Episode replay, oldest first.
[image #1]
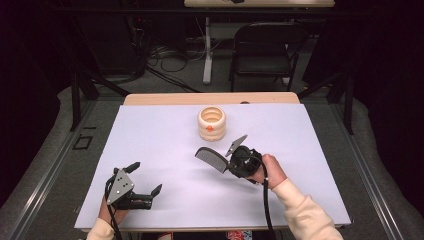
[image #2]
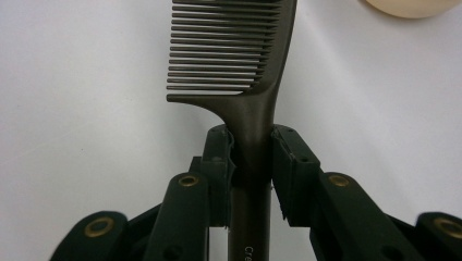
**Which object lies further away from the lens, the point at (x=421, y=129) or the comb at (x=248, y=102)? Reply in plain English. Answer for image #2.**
Of the point at (x=421, y=129) and the comb at (x=248, y=102), the more distant from the viewpoint is the point at (x=421, y=129).

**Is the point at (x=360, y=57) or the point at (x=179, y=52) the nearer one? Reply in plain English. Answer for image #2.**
Of the point at (x=360, y=57) and the point at (x=179, y=52), the one in front from the camera's view is the point at (x=179, y=52).

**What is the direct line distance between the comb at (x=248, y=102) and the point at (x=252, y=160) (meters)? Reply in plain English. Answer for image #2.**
The distance separating the comb at (x=248, y=102) and the point at (x=252, y=160) is roughly 0.022 m.

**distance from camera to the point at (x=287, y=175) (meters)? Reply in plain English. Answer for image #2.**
The estimated depth of the point at (x=287, y=175) from the camera is 0.076 m.

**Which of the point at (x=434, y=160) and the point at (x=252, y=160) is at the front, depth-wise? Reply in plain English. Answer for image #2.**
Looking at the point at (x=434, y=160) and the point at (x=252, y=160), the camera sits closer to the point at (x=252, y=160).

